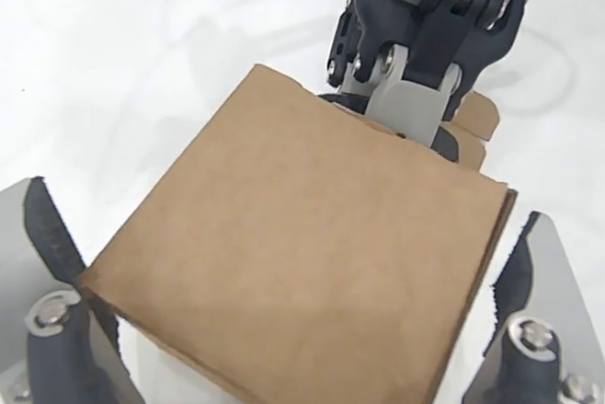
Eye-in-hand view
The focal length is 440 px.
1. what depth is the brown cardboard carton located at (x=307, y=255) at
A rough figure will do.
0.10 m
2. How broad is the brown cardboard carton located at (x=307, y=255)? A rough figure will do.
0.08 m
